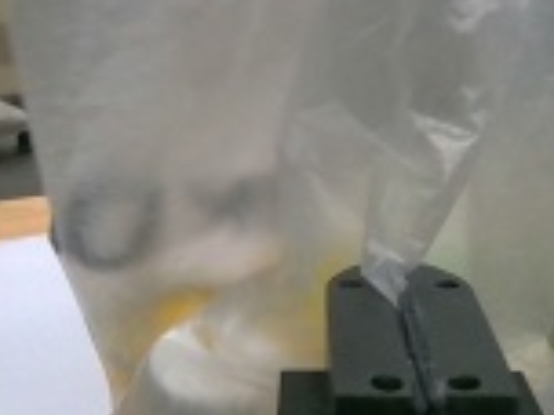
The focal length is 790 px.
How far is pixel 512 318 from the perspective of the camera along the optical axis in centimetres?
13.7

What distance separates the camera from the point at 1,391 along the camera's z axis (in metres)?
0.39

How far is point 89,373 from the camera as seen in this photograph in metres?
0.41

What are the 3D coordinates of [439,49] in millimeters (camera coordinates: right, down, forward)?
(25, -24, 123)

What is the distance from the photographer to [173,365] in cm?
15.8

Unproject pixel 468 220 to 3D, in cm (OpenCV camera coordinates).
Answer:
(3.2, 0.2, 13.1)

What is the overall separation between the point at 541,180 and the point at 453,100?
0.02 m

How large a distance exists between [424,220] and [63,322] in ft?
1.15

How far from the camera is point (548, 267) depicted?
0.436ft

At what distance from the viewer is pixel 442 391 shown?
0.08 metres

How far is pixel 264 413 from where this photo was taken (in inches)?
5.65

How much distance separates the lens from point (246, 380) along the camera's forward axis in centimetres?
15.0

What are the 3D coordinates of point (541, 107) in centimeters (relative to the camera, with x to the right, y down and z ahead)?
(4.1, -1.6, 12.4)

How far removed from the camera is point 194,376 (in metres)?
0.15
